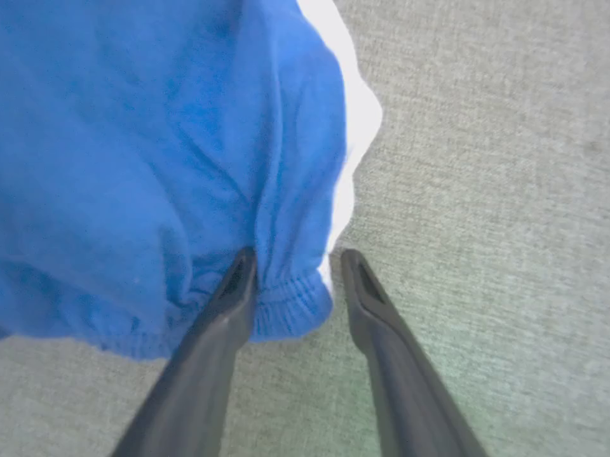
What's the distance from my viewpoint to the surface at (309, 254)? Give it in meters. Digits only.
0.099

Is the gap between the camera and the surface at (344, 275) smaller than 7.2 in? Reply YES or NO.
YES

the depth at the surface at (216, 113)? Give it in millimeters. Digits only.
112

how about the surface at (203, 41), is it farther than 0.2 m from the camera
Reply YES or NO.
NO

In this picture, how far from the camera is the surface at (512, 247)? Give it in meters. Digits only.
0.101

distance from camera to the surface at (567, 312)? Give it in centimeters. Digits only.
9.8

